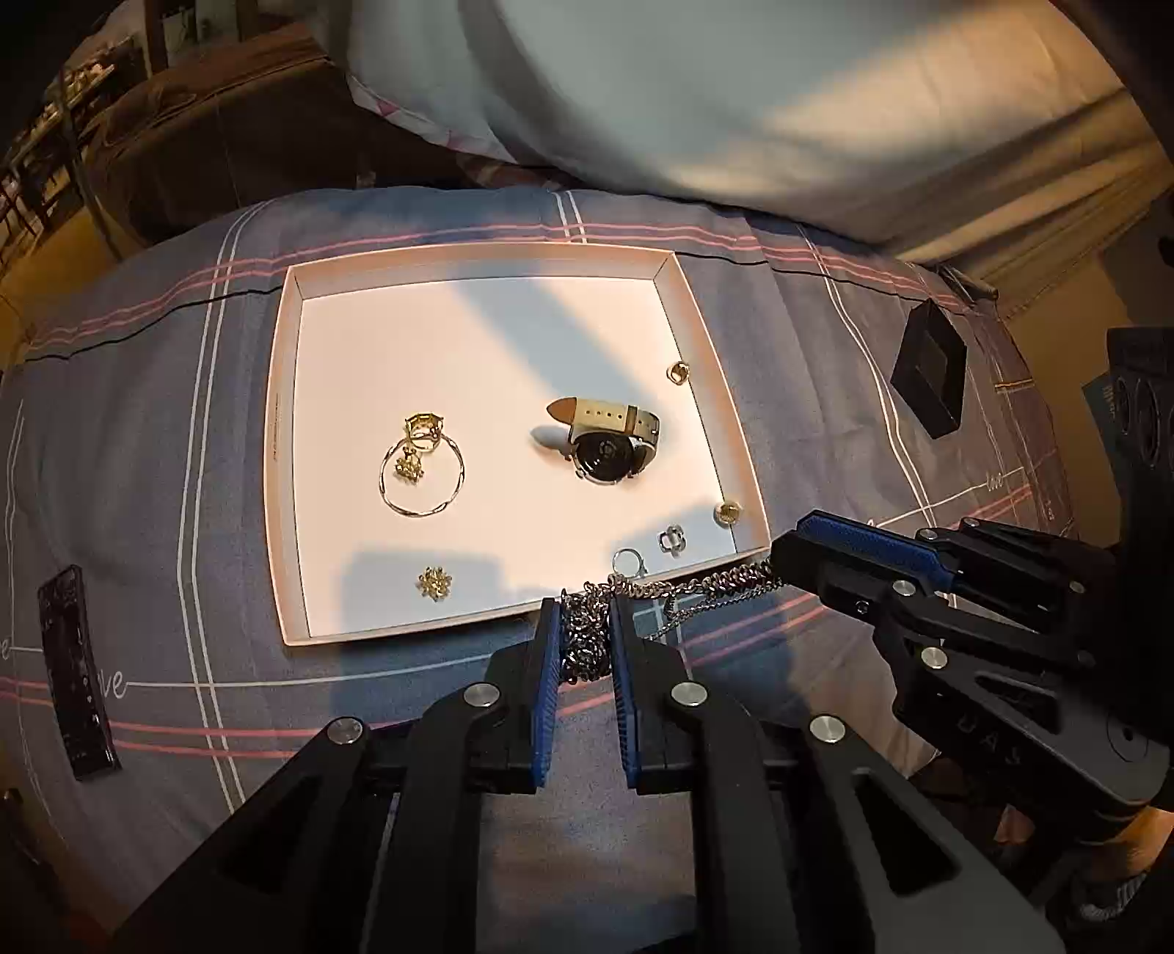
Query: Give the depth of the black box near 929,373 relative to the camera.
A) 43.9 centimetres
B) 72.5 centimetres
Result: A)
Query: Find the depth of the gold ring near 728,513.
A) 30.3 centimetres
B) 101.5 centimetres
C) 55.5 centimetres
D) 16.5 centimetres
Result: A)
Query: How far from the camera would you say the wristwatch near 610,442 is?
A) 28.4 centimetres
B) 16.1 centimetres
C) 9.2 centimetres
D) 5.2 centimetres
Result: A)
